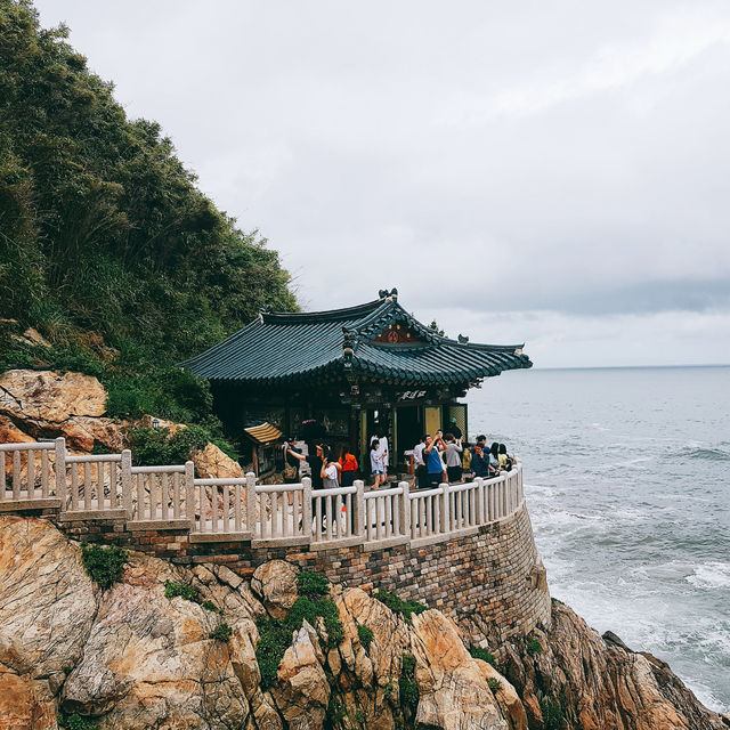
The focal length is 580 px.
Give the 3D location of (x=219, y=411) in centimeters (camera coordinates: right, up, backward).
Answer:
(-487, -155, -1950)

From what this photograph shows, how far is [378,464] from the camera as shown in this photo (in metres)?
15.6

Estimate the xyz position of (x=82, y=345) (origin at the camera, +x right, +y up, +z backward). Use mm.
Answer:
(-8358, 591, -17234)

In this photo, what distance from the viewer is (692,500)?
44.0 m

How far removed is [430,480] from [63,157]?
15352mm

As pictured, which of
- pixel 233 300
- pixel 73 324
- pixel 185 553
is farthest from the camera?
pixel 233 300

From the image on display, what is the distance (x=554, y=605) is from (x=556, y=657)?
2654 mm

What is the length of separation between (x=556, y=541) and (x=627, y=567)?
4.65 m

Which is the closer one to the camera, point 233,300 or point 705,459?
point 233,300

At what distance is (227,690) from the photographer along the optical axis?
10.0 metres

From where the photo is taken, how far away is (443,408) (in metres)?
19.6

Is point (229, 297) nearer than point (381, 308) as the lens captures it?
No

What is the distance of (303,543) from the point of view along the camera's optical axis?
11.6 metres

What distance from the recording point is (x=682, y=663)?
21359 mm

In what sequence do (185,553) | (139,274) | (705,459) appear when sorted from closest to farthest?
(185,553)
(139,274)
(705,459)

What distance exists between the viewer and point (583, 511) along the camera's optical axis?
135ft

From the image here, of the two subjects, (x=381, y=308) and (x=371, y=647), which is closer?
(x=371, y=647)

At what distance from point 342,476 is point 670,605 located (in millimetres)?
20145

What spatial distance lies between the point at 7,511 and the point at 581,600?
23740 mm

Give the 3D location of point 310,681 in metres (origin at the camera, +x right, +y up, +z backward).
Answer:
(-0.98, -5.74, -10.55)

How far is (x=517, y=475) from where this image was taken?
1592 cm

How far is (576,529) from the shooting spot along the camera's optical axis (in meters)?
36.4

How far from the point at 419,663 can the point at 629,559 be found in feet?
78.4
